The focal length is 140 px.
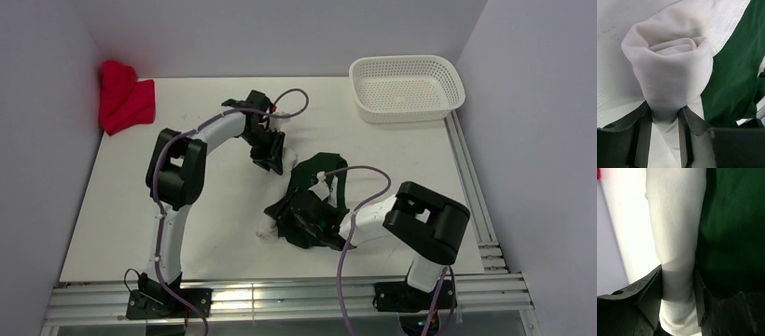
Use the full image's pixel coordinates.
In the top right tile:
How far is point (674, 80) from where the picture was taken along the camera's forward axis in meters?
0.11

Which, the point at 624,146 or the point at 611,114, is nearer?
the point at 624,146

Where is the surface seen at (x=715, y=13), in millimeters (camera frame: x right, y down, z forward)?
(30, -63, 124)

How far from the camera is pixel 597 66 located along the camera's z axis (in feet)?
0.33

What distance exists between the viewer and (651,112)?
131 millimetres

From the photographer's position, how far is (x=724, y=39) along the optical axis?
153 mm

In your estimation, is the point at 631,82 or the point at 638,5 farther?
the point at 631,82

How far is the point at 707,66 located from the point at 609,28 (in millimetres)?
81

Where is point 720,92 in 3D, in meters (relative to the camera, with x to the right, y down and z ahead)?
(0.057, 0.012, 0.203)

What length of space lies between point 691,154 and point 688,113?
0.04 meters

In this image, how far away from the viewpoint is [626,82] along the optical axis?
0.405 feet

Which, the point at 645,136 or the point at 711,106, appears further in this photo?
the point at 711,106

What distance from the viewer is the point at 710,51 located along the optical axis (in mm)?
123

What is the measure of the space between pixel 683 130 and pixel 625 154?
0.04 m

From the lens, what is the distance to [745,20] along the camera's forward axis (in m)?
0.15

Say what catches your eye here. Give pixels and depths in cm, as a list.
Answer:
- off-white t-shirt [672, 77]: 11.1 cm

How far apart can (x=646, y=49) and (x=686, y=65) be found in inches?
1.34

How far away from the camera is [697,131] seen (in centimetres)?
6.5
